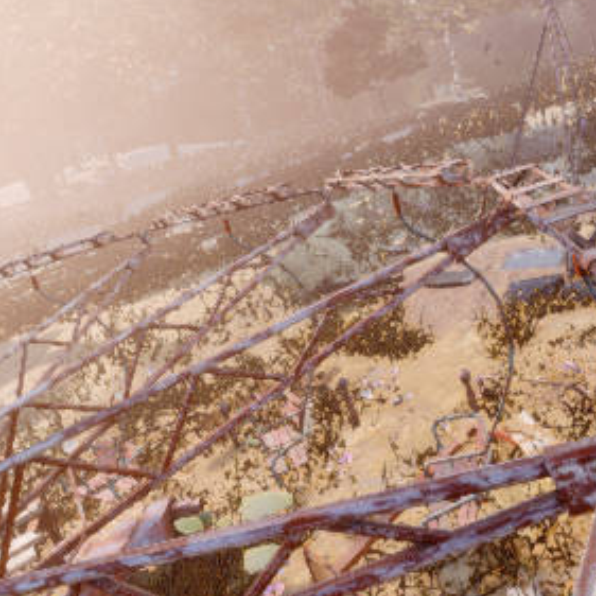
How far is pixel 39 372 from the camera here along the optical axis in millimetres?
18962

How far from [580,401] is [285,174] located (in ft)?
106

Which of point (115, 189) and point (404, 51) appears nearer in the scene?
point (404, 51)

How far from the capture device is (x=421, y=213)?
71.3 ft

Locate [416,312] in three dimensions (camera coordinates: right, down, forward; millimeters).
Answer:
(2633, 240, 14710)

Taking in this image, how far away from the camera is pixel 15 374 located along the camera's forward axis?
63.5 ft

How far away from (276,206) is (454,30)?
43.5 meters

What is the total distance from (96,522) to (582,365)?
7340 mm

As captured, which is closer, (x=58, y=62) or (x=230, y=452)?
(x=230, y=452)

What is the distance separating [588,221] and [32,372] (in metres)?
14.7

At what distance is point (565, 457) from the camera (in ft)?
5.50

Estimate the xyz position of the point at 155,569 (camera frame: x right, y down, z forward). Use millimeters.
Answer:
(-1618, 3154, 9148)

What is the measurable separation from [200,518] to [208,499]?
393 cm

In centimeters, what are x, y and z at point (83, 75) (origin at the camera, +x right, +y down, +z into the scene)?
(-2438, -2621, 7910)

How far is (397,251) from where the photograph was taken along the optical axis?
19441 mm

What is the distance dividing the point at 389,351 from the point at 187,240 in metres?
17.3

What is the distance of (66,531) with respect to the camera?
10.7 meters

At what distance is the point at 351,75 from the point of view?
46560mm

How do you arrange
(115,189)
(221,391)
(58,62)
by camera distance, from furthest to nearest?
1. (115,189)
2. (58,62)
3. (221,391)

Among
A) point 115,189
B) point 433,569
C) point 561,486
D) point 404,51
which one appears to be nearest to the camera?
point 561,486

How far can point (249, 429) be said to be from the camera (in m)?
11.3

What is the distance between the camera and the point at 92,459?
43.9 ft

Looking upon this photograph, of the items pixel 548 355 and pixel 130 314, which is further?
pixel 130 314
